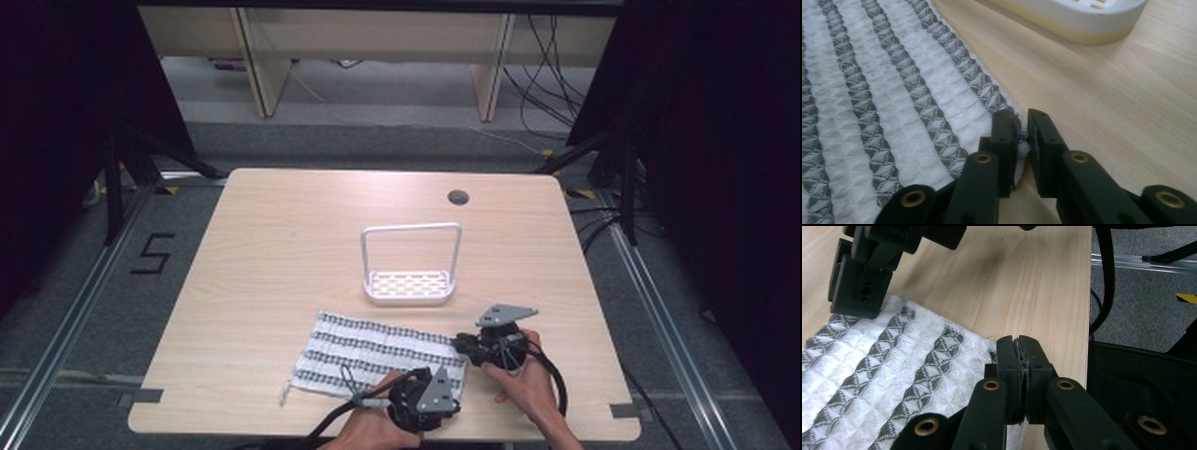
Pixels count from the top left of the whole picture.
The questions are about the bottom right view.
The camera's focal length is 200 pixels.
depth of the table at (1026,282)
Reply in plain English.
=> The camera is separated from the table at (1026,282) by 149 mm.
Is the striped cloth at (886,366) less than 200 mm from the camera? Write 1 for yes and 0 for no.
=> 1
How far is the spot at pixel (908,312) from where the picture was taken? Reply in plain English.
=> The spot at pixel (908,312) is at a depth of 133 mm.
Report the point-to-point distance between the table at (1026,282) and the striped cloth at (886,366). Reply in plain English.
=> The table at (1026,282) and the striped cloth at (886,366) sit about 107 mm from each other.
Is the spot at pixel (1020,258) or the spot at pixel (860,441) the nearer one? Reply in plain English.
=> Between the spot at pixel (1020,258) and the spot at pixel (860,441), the one closer to the camera is the spot at pixel (860,441).
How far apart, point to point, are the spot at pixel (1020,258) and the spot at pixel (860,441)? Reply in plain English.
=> Measured in 3D, the distance from the spot at pixel (1020,258) to the spot at pixel (860,441) is 156 mm.
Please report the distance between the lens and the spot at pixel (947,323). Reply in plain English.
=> From where the picture was taken, the spot at pixel (947,323) is about 131 mm away.
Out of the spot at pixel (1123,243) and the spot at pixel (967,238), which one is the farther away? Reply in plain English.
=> Given the spot at pixel (1123,243) and the spot at pixel (967,238), the farther one from the lens is the spot at pixel (1123,243).
